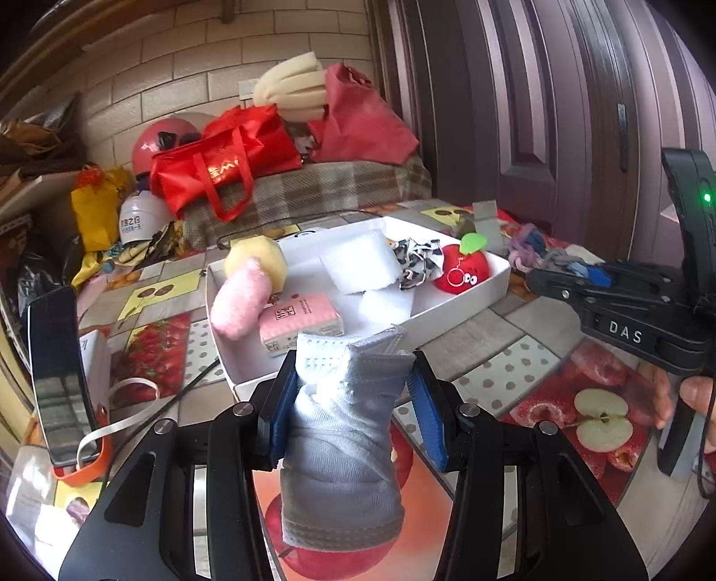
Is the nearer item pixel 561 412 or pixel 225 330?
pixel 561 412

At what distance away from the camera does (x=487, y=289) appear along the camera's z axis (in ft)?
0.828

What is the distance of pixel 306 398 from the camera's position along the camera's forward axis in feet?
0.278

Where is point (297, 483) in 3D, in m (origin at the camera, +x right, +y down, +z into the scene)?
(-0.018, 0.061, 0.071)

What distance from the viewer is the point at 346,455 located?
7.6 centimetres

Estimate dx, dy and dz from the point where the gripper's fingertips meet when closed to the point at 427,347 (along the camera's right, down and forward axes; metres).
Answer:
(0.065, 0.013, 0.103)

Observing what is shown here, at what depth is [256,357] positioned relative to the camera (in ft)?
0.760

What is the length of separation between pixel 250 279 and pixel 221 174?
505mm

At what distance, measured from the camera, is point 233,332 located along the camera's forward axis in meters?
0.218

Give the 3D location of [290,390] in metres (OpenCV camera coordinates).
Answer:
(-0.022, 0.034, 0.089)

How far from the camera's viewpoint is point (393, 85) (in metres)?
0.763

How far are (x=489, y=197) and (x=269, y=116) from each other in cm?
73.2

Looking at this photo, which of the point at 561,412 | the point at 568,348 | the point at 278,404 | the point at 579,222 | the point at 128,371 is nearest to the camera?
the point at 278,404

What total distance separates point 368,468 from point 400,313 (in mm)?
182

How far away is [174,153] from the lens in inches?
20.94

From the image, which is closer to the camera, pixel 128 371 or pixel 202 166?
pixel 128 371

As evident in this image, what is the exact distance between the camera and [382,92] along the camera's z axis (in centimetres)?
82.2

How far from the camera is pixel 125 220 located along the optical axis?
23.09 inches

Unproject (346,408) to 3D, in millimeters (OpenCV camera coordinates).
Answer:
(-2, 36, 80)

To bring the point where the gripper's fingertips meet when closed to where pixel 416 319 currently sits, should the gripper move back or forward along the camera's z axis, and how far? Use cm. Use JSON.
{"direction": "forward", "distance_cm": 7.6}

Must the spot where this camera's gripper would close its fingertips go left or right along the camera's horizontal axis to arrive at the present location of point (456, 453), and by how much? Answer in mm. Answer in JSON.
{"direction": "right", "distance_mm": 29}

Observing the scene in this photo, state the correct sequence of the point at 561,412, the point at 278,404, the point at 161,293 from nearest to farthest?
the point at 278,404, the point at 561,412, the point at 161,293

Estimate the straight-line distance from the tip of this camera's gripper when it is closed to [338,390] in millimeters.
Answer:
50

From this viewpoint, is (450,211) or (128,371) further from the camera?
(450,211)

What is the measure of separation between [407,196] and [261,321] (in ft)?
2.141

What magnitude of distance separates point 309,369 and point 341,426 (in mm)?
23

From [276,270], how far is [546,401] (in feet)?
0.887
